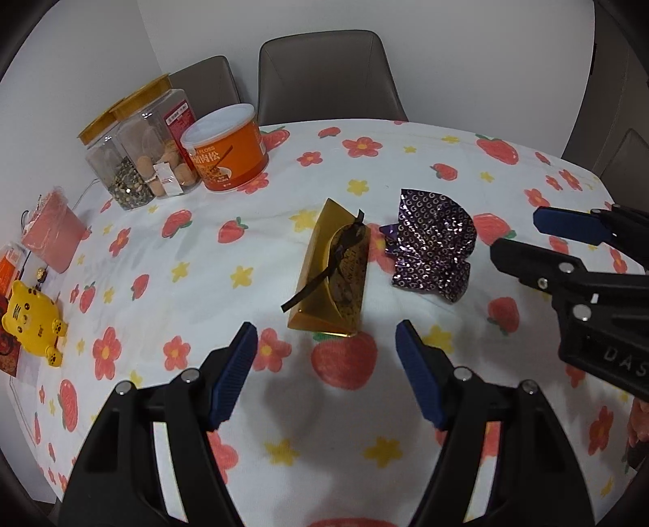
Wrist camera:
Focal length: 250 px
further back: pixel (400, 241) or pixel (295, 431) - Pixel (400, 241)
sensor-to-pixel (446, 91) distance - 643 millimeters
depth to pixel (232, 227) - 261 millimeters
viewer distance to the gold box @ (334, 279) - 168 millimeters
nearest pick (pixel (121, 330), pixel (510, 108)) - Pixel (121, 330)
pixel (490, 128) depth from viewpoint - 706 millimeters
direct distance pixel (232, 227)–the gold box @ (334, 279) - 152 millimeters
